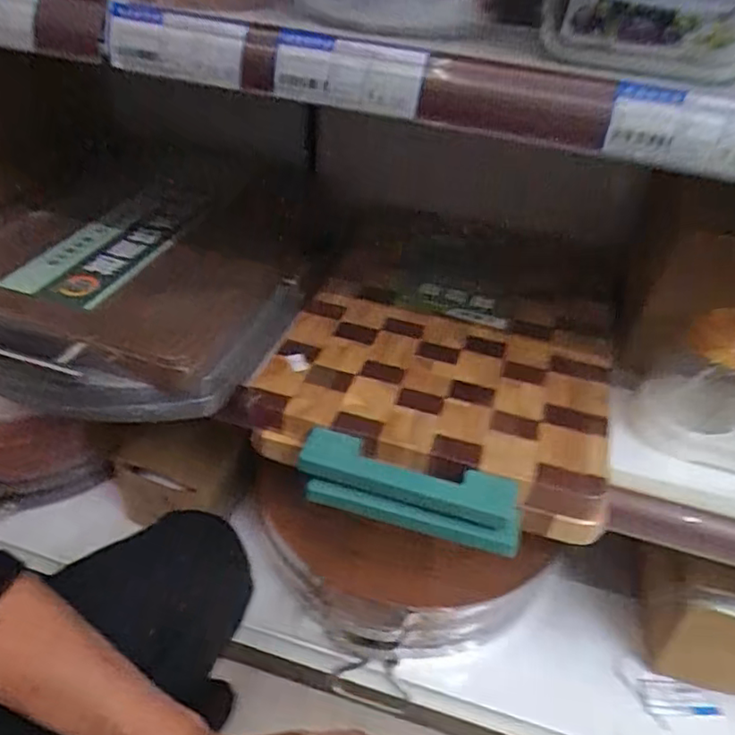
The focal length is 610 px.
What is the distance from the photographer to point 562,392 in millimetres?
514

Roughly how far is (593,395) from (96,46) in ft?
1.476

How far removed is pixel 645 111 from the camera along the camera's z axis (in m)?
0.335

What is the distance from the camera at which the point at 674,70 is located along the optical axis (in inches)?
14.31

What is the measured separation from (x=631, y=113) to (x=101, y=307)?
0.433 m

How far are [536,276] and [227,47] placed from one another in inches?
12.72

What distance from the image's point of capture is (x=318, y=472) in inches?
17.79

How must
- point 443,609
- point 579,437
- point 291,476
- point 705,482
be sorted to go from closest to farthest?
1. point 579,437
2. point 705,482
3. point 443,609
4. point 291,476

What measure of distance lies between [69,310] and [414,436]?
0.312m

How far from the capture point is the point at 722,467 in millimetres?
532

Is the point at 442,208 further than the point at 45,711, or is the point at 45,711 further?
the point at 442,208

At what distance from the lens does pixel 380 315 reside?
587 mm

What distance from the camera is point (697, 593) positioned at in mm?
605

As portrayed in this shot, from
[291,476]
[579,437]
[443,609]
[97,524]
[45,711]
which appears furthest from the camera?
[97,524]

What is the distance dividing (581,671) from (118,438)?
61.3cm

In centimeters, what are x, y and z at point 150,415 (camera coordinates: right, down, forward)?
(-18.2, 4.0, 51.6)

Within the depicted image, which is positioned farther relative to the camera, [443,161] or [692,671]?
[692,671]

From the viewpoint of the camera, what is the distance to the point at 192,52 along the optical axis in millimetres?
389

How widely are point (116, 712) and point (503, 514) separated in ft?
0.888

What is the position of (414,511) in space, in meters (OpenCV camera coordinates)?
(0.034, 0.105, 0.444)

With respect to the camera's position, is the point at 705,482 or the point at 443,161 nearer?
the point at 443,161

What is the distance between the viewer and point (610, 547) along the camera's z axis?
0.739m

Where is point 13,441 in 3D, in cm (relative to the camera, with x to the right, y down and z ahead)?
(-43.4, 9.1, 75.3)
